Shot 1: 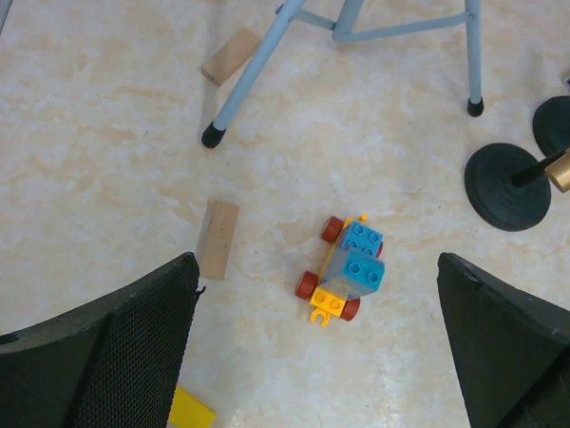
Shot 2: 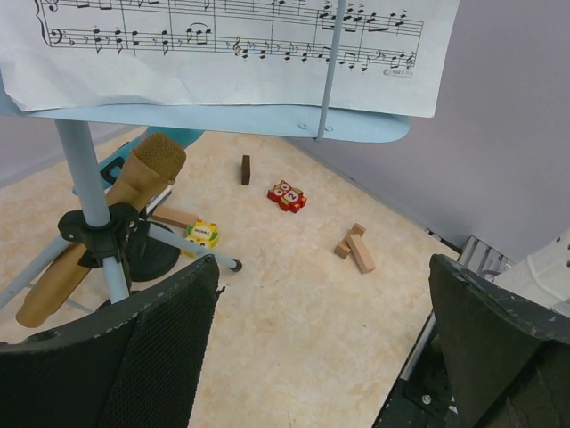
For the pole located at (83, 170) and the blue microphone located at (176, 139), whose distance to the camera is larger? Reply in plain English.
The blue microphone is further away.

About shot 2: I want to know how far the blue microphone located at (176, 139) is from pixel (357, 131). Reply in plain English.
Roughly 0.252 m in a straight line.

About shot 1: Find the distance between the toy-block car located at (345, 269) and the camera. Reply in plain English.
0.310 m or so.

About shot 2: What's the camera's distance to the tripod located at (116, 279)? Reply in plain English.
The camera is 0.351 m from the tripod located at (116, 279).

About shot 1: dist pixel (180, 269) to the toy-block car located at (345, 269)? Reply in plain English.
Estimated: 0.196 m.

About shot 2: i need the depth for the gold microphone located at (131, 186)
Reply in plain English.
I'd say 0.379 m.

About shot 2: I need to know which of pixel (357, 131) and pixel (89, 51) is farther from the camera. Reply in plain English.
Probably pixel (357, 131).

